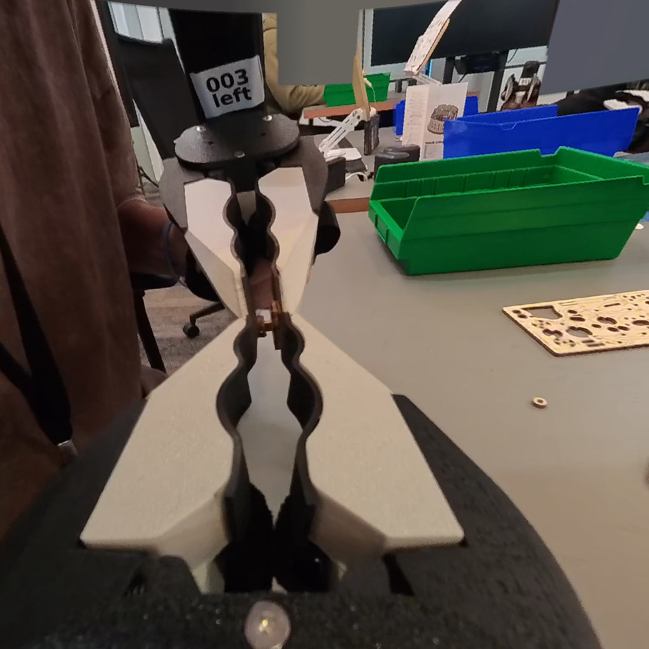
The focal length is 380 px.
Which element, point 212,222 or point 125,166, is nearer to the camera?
point 212,222

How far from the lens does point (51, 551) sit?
5.3 cm

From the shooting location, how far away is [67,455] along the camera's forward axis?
21.5 cm

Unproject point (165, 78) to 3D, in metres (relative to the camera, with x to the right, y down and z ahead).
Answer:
(-0.541, -0.811, 1.299)

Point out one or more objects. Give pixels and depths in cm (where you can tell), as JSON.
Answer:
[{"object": "green bin", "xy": [508, 212], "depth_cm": 50.0}, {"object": "small wooden ring", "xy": [540, 401]}, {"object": "punched-out wooden sheet", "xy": [617, 321], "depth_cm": 42.2}]

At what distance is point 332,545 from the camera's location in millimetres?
68

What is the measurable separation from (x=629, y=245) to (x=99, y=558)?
71.6cm

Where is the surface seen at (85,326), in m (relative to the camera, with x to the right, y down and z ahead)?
(-0.167, 0.001, 0.245)

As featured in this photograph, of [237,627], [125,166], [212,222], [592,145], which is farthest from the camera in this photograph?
[592,145]

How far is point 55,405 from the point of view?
0.21m

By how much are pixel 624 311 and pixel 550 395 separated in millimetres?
173

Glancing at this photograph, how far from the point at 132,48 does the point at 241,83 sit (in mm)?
1255

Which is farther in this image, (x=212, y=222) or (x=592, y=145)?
(x=592, y=145)

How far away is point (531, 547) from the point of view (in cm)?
6.4

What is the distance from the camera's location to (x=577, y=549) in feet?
0.73

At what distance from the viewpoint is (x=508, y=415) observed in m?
0.31

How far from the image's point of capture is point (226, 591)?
189 mm

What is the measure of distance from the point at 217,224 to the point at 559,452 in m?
0.27
